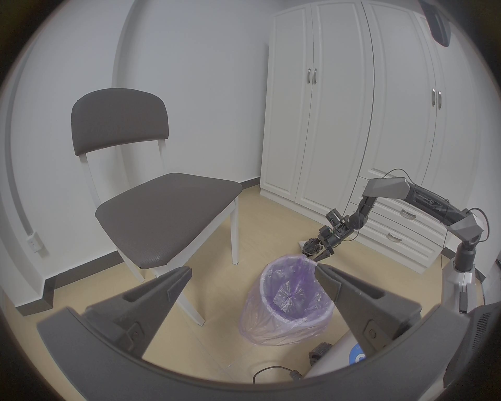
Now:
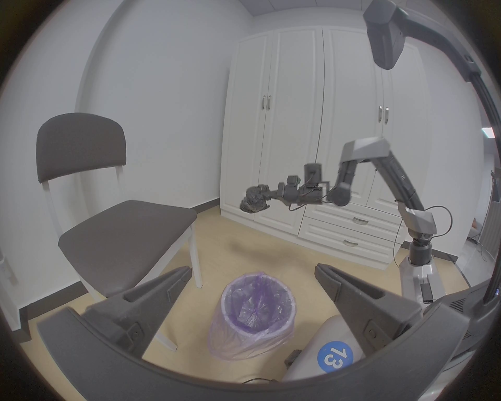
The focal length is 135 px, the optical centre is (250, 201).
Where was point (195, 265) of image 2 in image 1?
[235, 241]
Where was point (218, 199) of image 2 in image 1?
[258, 178]
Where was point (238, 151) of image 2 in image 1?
[281, 128]
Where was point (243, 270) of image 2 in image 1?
[280, 252]
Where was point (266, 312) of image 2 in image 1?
[301, 298]
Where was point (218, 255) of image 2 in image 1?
[256, 234]
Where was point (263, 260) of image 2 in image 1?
[302, 244]
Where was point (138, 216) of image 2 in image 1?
[182, 187]
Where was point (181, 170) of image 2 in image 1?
[222, 147]
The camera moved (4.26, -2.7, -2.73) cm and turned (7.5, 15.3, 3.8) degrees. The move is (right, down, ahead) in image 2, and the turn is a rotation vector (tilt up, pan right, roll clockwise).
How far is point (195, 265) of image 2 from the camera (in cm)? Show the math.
In image 1: (235, 241)
Lens distortion: too large to triangulate
Estimated depth ~ 54.6 cm
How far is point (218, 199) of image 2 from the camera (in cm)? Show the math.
In image 1: (258, 178)
Lens distortion: small
Without the rotation = (258, 178) rotated by (-7.5, -15.3, -3.8) degrees = (221, 196)
Disparity in x = 221 - 218 = 3 px, too small to triangulate
Estimated depth ~ 162.6 cm
